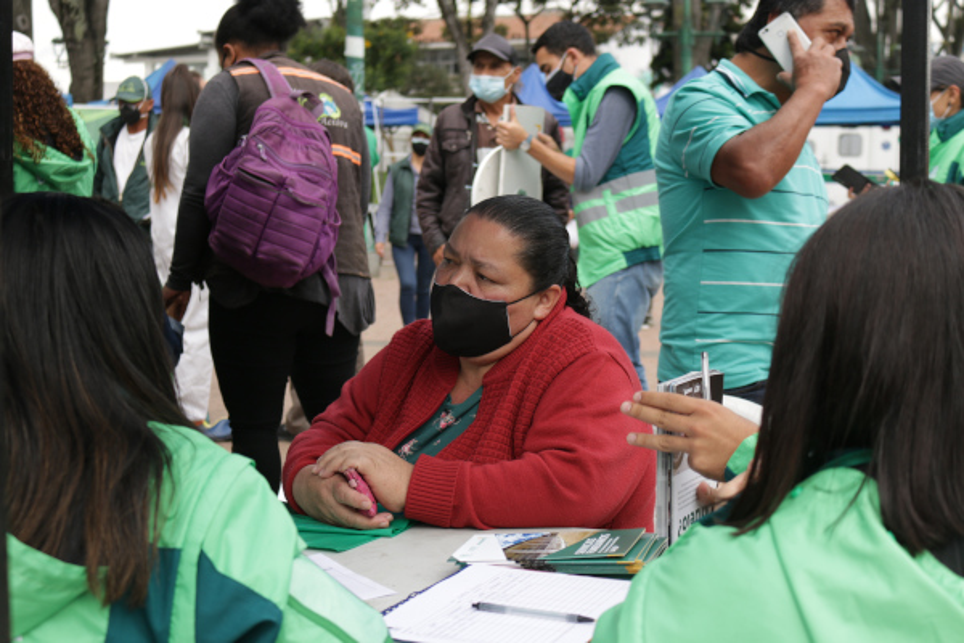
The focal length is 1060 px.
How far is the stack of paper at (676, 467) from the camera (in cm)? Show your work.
Opposite edges: (687, 373), (681, 533)
True size ≈ 26.6 cm
Size in the image = √((687 − 681)² + (533 − 373)²) = 160 px
Depth = focal length × true size / size in the image = 1060 × 26.6 / 160 = 176.2 cm
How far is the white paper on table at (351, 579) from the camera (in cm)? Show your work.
Opposite edges: (307, 554), (388, 596)
True size ≈ 15.6 cm
Size in the image = √((388 − 307)² + (596 − 554)²) = 91 px
Depth = focal length × true size / size in the image = 1060 × 15.6 / 91 = 181.7 cm
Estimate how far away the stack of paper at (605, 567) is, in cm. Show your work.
Opposite edges: (553, 570), (666, 538)
True size ≈ 20.6 cm
Size in the image = √((666 − 553)² + (570 − 538)²) = 117 px
Depth = focal length × true size / size in the image = 1060 × 20.6 / 117 = 186.6 cm
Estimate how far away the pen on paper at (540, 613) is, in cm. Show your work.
Opposite edges: (471, 605), (594, 621)
True size ≈ 19.3 cm
Size in the image = √((594 − 471)² + (621 − 605)²) = 124 px
Depth = focal length × true size / size in the image = 1060 × 19.3 / 124 = 165.0 cm
